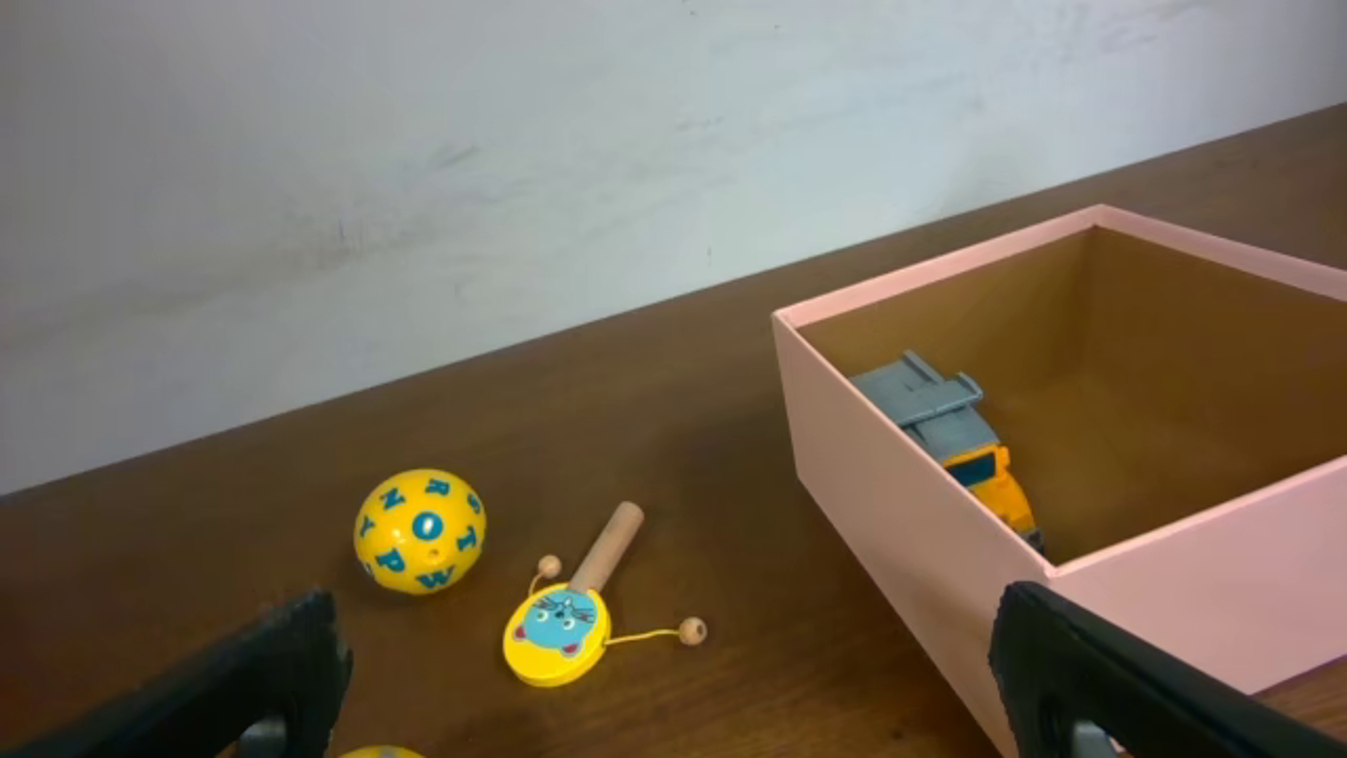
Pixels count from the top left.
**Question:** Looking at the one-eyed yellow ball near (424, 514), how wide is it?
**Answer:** 6.2 centimetres.

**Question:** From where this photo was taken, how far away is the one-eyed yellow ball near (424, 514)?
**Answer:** 33.1 centimetres.

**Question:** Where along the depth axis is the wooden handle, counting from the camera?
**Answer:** 34.6 centimetres.

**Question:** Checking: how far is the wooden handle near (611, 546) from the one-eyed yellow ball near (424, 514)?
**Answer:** 9.3 centimetres.

